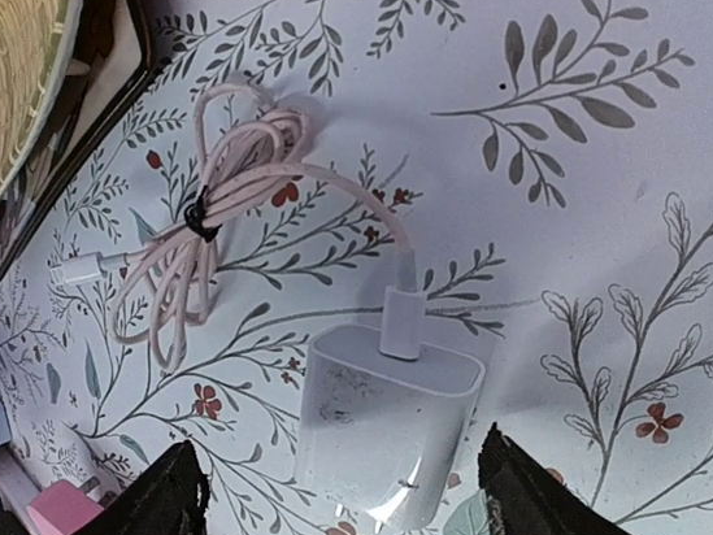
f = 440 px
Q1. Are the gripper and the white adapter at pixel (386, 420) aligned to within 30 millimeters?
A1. yes

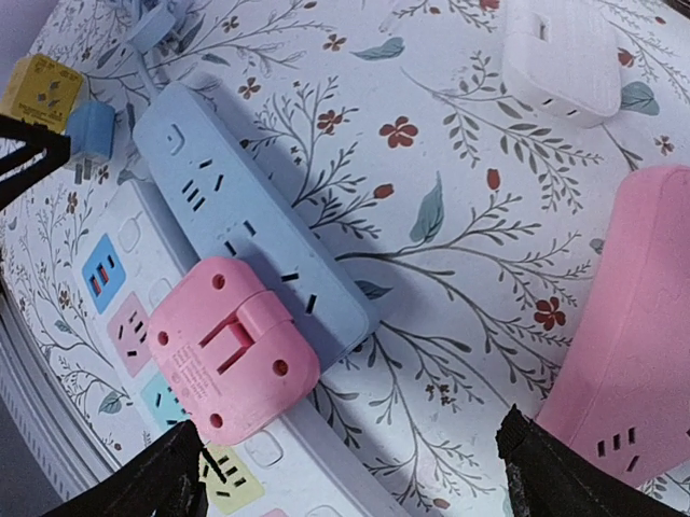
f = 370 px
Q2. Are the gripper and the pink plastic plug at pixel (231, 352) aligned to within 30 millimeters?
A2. no

